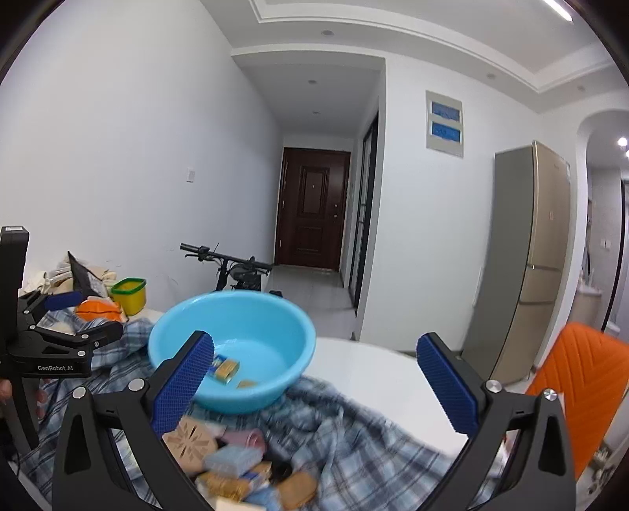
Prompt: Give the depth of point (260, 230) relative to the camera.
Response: 3354 mm

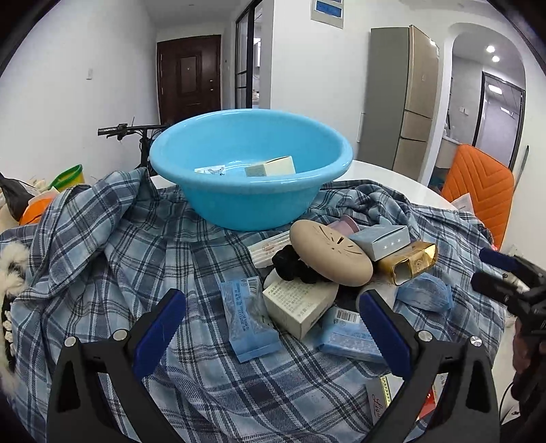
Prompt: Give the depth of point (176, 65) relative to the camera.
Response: 2673 mm

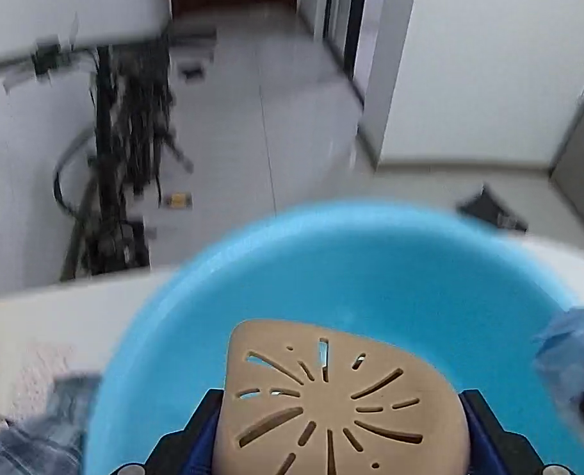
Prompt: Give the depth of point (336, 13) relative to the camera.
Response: 2477 mm

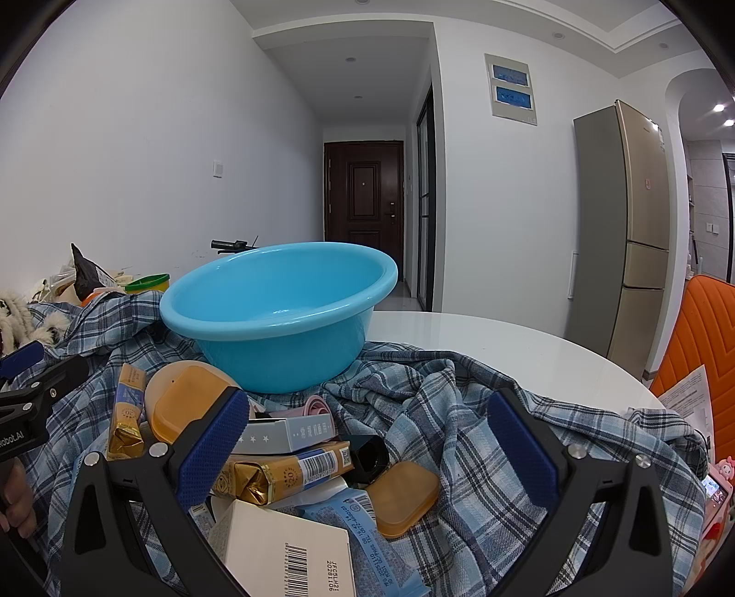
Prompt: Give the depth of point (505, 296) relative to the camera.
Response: 1628 mm

